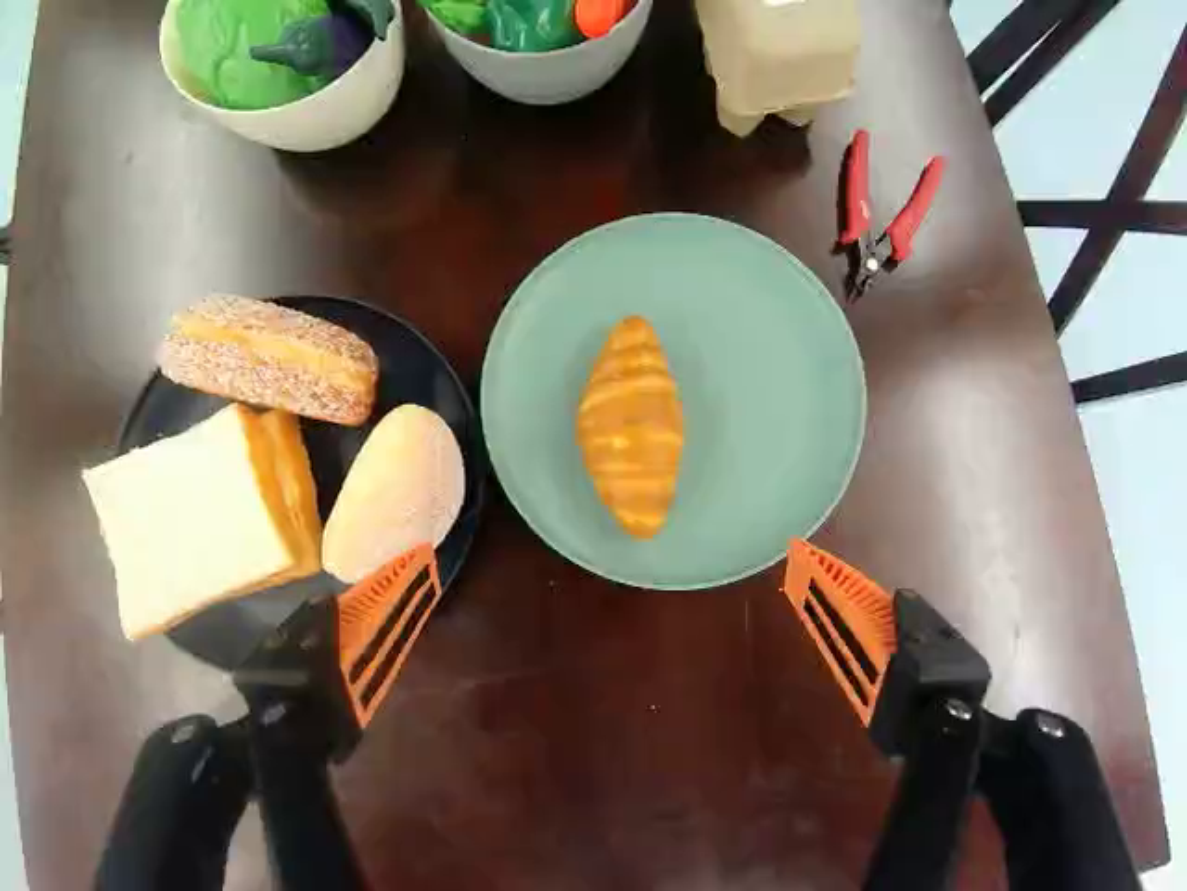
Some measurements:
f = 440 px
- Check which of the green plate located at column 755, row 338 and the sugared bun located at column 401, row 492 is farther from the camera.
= green plate
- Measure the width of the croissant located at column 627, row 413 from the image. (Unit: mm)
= 65
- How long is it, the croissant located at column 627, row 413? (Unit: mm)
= 140
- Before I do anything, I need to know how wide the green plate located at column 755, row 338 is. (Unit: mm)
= 259
